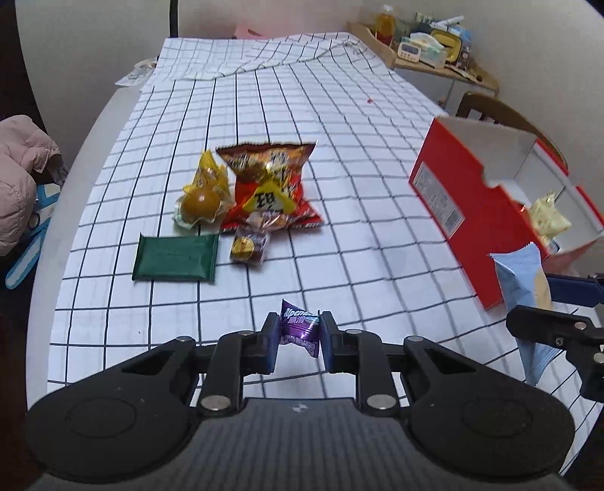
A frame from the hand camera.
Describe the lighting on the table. Bright and fairly even.
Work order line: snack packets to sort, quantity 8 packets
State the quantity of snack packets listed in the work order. 8 packets
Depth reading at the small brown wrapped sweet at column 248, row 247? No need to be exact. 0.25 m
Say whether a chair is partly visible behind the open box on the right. Yes, partly visible.
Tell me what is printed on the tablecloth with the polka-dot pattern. The tablecloth has no polka dots; it is white with a grid of dark lines.
